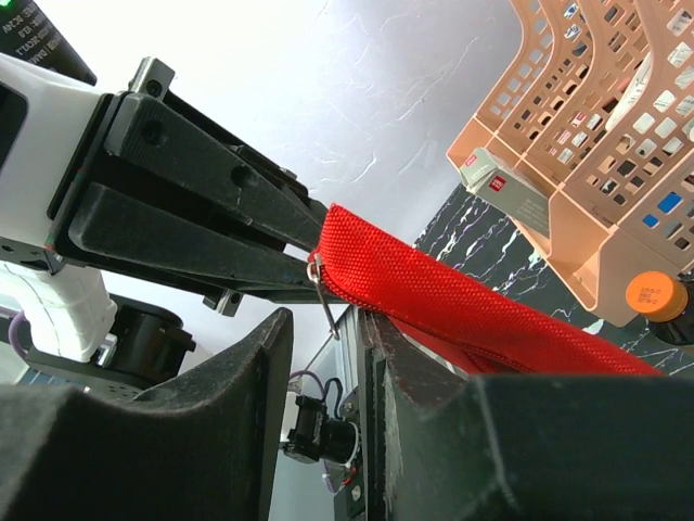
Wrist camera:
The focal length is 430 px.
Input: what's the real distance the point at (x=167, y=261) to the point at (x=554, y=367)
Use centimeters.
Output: ~13.2 centimeters
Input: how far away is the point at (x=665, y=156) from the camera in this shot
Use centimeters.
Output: ~37.5 centimeters
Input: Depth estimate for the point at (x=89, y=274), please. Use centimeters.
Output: ~33.7 centimeters
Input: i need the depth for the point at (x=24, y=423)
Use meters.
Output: ~0.031 meters
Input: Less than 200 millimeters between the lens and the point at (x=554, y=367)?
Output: yes
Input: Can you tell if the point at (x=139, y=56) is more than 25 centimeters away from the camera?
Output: yes
